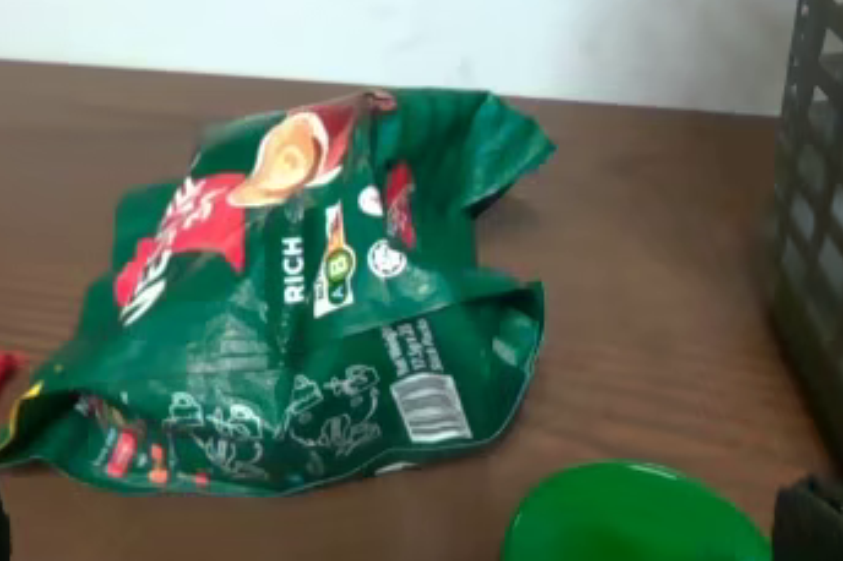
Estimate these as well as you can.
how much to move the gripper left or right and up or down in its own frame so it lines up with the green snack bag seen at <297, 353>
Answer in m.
0.030m to the left and 0.084m down

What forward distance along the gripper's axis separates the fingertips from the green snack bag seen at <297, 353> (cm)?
approx. 15.6cm

